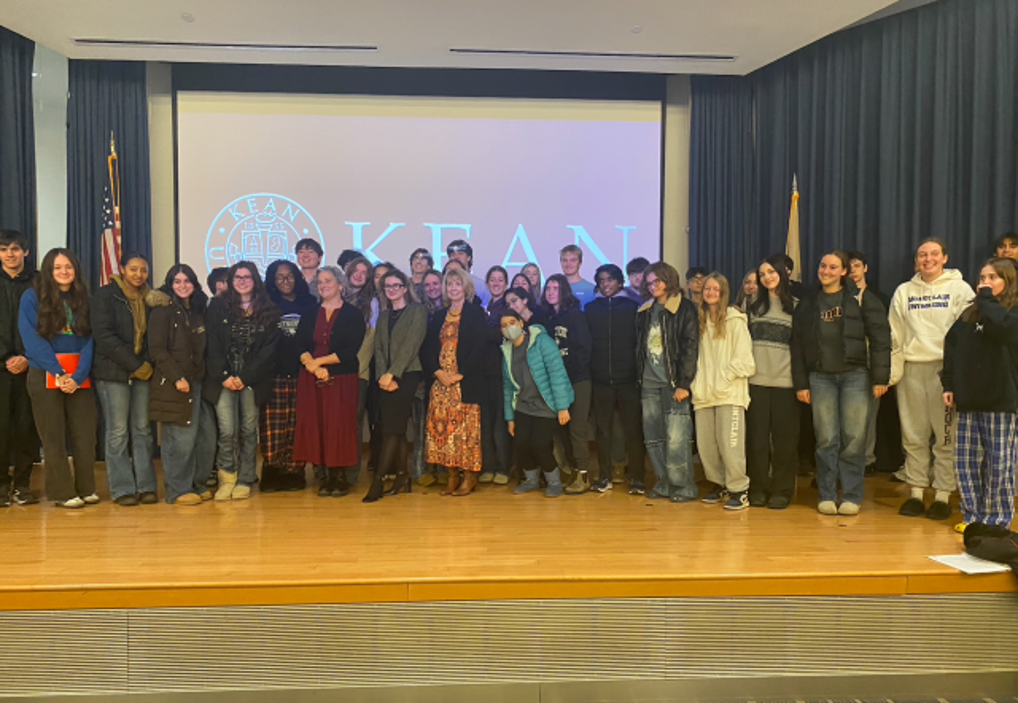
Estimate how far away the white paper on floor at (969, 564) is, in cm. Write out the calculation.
Edges: (929, 556), (1009, 569)
Physical size ≈ 34.7 cm
Apparent size = √((1009 − 929)² + (569 − 556)²) = 81 px
Focal length ≈ 700 px
Depth = focal length × physical size ÷ apparent size = 700 × 34.7 ÷ 81 = 299.9 cm
